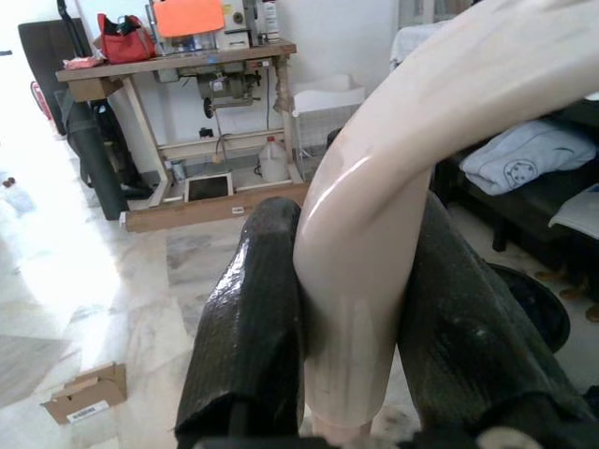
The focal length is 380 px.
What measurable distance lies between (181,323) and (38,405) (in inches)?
16.29

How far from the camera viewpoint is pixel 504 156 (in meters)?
0.875

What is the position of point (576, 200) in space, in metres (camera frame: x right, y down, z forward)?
(0.559, -0.037, 0.758)

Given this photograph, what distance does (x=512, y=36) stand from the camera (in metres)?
0.073

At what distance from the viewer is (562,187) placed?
0.813m

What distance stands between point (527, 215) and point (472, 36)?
879mm

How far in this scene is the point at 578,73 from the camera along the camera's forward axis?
6.9 centimetres

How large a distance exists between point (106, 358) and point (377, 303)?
4.203 feet

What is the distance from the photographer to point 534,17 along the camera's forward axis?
0.070 meters

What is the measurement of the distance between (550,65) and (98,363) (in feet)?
4.302

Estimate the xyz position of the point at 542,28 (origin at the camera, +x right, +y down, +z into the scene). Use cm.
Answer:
(4.5, -3.5, 7.0)

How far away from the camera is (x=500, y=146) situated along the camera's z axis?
0.889 m

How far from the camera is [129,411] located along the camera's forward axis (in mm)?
962

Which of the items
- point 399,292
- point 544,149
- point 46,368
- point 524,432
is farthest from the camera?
point 46,368

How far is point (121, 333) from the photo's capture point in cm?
121.2

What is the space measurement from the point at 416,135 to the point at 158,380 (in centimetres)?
114.0

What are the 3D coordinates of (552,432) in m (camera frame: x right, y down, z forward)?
(0.065, 0.055, 0.097)

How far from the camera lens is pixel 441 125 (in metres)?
0.085

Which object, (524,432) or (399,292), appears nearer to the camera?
(399,292)

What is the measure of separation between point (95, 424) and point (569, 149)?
1329 millimetres

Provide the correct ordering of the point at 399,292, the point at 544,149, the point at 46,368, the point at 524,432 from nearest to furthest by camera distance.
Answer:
the point at 399,292 < the point at 524,432 < the point at 544,149 < the point at 46,368

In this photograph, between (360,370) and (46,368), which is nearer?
(360,370)

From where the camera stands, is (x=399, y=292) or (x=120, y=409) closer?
(x=399, y=292)
